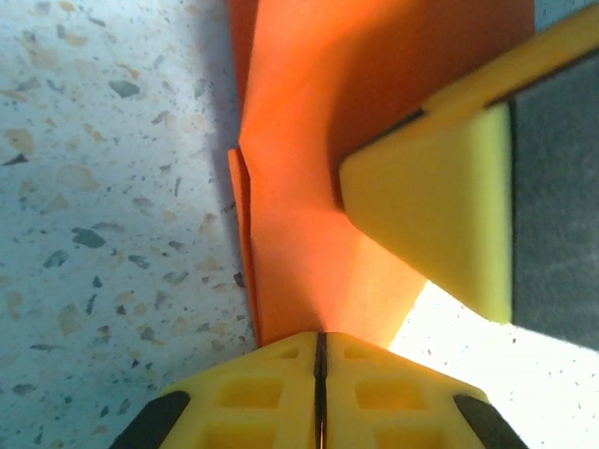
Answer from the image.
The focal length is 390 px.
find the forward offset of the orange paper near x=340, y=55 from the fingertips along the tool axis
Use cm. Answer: Roughly 2.1 centimeters.
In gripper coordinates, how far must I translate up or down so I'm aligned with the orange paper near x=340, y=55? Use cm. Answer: Up 6.5 centimeters.
